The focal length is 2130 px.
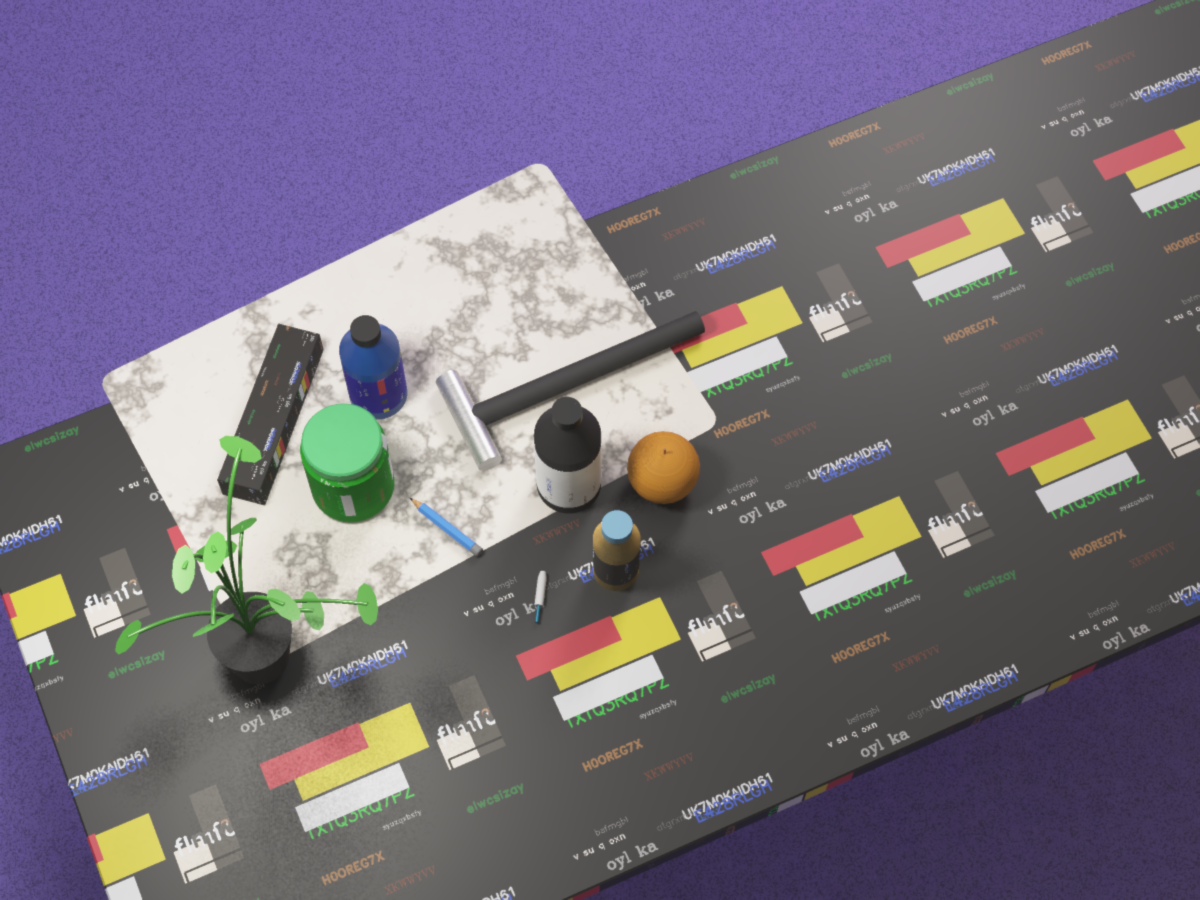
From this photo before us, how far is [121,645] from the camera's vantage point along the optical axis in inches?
75.32

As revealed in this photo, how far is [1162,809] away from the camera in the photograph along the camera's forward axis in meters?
2.69

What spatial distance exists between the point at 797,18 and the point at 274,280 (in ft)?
2.90

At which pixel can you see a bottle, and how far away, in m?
(616, 551), 2.065 m

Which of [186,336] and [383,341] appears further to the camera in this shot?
[186,336]

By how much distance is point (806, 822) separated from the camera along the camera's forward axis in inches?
105.46

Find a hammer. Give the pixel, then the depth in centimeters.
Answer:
[551,384], 221.8 centimeters

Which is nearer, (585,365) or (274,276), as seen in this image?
(585,365)

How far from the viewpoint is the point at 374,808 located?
2051mm

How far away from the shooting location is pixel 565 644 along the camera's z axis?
212.2 cm

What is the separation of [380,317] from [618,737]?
0.53m

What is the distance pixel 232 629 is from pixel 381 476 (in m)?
0.21

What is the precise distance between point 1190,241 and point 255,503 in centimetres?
104.7

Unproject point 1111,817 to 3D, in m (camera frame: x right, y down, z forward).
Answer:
(0.645, 0.464, 2.682)

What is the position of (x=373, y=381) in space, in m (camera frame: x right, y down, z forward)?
(-0.229, -0.069, 2.148)

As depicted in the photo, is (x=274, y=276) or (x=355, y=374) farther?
(x=274, y=276)

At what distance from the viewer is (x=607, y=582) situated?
213.0 centimetres

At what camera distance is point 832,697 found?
2.10 metres

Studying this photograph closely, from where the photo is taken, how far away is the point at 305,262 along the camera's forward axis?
3022 mm
